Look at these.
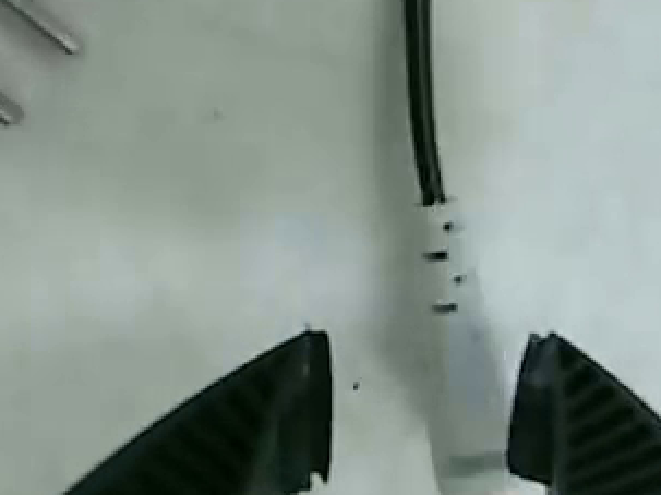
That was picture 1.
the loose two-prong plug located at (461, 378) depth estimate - 0.14 m
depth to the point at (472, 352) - 0.14 m
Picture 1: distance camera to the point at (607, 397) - 0.12 m
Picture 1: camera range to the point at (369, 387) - 0.15 m
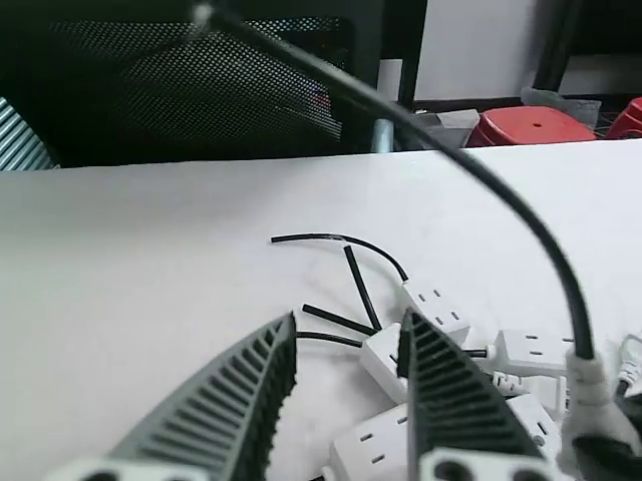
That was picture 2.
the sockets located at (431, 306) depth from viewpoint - 0.30 m
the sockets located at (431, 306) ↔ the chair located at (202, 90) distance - 0.33 m
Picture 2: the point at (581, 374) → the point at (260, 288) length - 0.24 m
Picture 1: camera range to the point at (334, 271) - 0.14 m
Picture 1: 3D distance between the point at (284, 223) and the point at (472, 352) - 0.03 m
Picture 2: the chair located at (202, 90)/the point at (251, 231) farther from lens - the chair located at (202, 90)
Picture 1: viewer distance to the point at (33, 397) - 0.15 m
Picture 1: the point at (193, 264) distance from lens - 0.15 m
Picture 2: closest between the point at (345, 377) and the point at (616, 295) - the point at (345, 377)
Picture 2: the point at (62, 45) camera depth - 0.43 m
